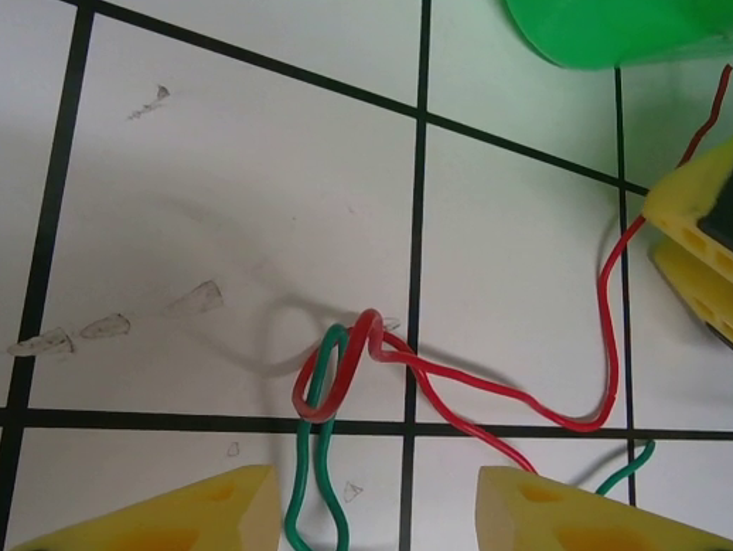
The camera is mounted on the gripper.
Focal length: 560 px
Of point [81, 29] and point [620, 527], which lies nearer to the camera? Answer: Point [620, 527]
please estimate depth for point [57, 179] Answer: 129 mm
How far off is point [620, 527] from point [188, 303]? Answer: 106 mm
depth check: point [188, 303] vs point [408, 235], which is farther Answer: Point [408, 235]
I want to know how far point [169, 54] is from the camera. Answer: 147 mm
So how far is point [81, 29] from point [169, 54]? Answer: 21 mm
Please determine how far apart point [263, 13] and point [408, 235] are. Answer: 77 mm
